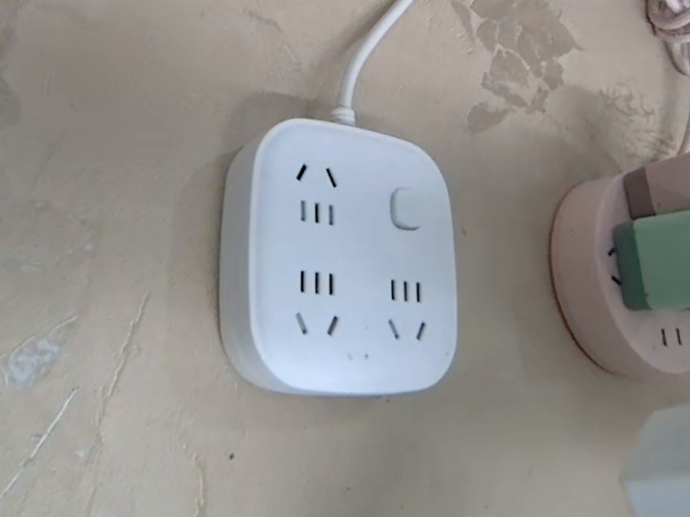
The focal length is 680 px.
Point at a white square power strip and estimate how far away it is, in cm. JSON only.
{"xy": [340, 287], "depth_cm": 25.9}
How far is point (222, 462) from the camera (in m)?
0.251
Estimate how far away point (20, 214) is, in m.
0.238
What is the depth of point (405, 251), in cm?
27.9
